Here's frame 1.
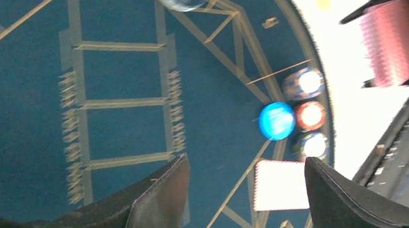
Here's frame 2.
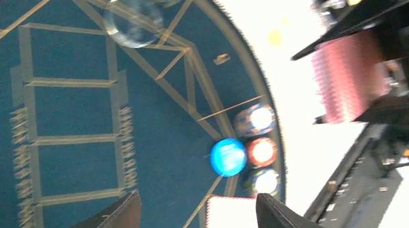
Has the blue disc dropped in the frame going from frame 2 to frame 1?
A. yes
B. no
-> B
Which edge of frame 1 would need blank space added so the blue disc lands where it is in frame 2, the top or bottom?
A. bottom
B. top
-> B
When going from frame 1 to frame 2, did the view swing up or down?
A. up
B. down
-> A
